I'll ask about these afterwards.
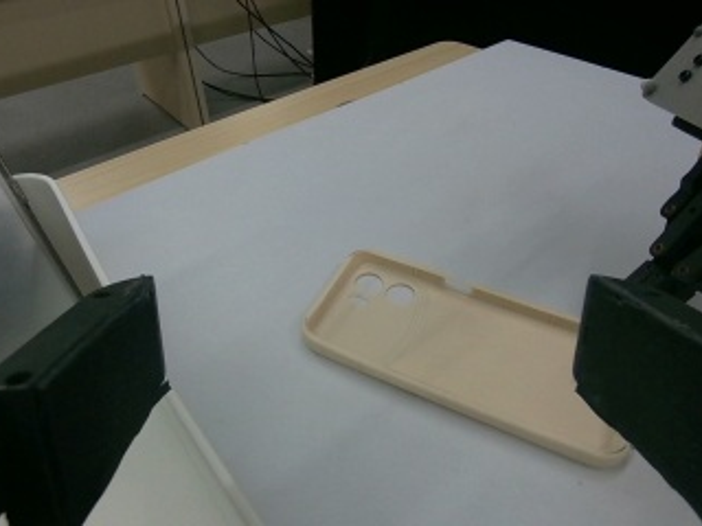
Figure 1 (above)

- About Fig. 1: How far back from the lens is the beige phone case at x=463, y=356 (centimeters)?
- ~26.3 centimeters
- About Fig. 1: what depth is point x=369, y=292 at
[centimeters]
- ~29.7 centimeters
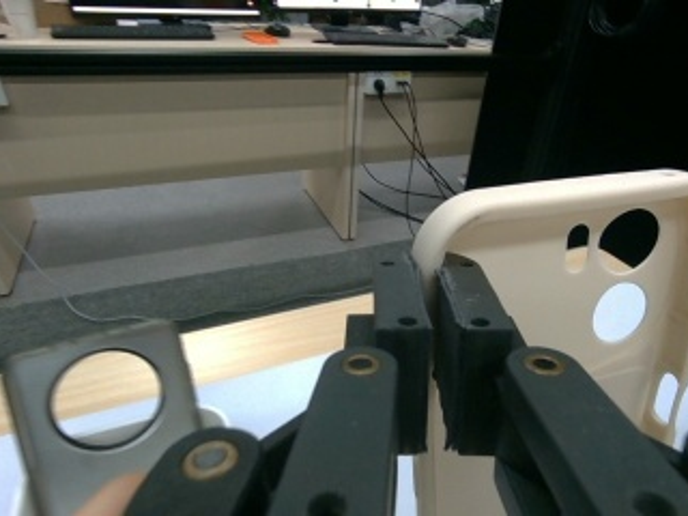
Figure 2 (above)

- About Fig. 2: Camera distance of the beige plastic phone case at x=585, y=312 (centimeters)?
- ~16.5 centimeters
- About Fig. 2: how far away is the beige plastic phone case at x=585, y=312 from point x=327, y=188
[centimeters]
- ~188.0 centimeters
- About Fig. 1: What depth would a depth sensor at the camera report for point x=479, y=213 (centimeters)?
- ~36.0 centimeters
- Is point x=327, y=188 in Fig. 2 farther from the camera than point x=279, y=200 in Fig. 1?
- yes
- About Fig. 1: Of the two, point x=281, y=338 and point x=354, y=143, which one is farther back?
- point x=354, y=143
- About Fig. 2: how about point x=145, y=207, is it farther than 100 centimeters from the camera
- yes
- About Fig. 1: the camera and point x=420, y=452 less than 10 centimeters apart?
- no
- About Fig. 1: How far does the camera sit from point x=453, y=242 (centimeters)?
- ~33.6 centimeters
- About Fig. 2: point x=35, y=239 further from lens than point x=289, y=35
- yes
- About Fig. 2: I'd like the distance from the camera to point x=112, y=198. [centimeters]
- ~225.0 centimeters
